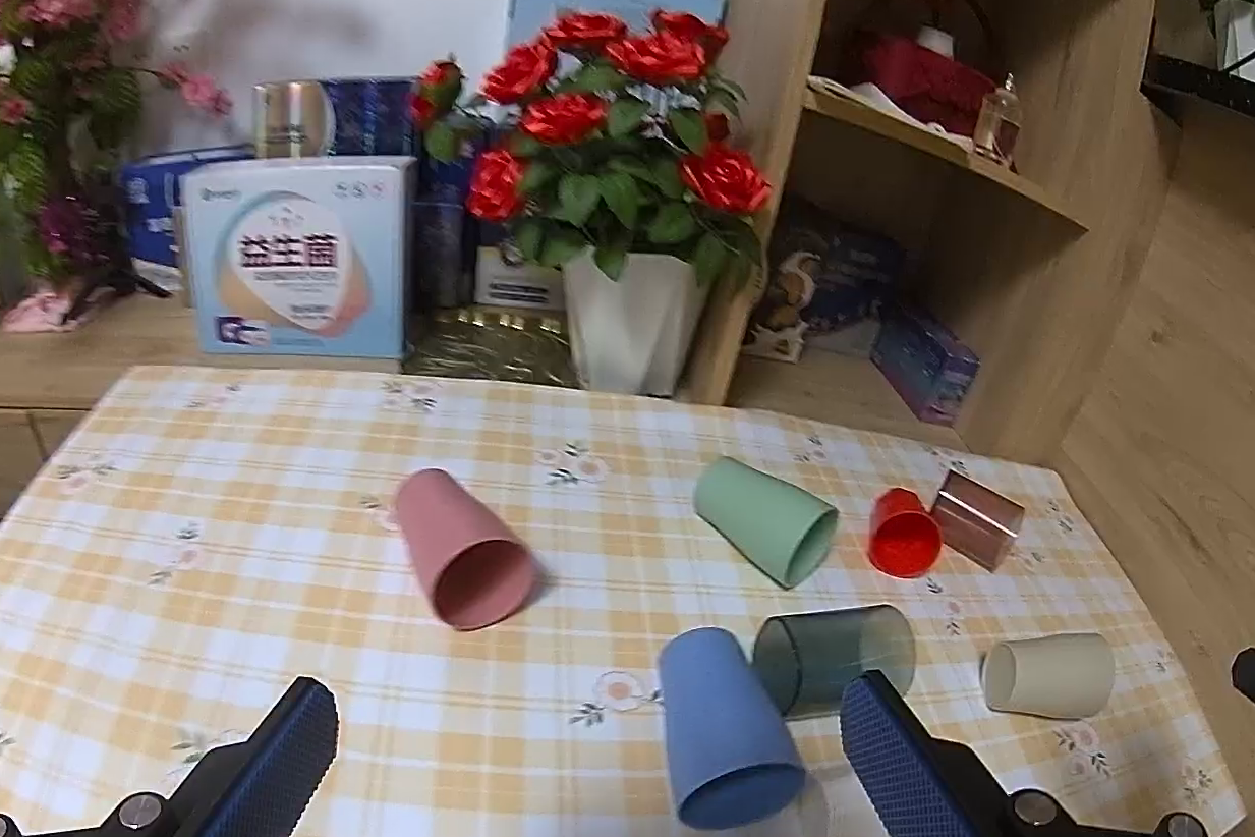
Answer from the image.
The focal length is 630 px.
Q1. Someone ordered these by distance from the lens, farthest first: the blue cup @ x=733, y=757, then the red cup @ x=903, y=545. Is that wrong or correct?
A1. wrong

Q2. Is this statement false or true: the pink cup @ x=478, y=573 is not to the right of the red cup @ x=903, y=545?
A2. true

Q3. Under the rule 'ignore the pink cup @ x=478, y=573 unless it is the nearer of it and the blue cup @ x=733, y=757 to the lens', is the pink cup @ x=478, y=573 ignored?
A3. yes

Q4. Suppose the green cup @ x=773, y=522 gets towed away from the beige cup @ x=1056, y=674. Which side of the green cup @ x=773, y=522 is at the front, left or right?
A4. left

Q5. With x increasing to the right across the image, is the x-coordinate of the blue cup @ x=733, y=757 greater than that of the pink cup @ x=478, y=573?
A5. yes

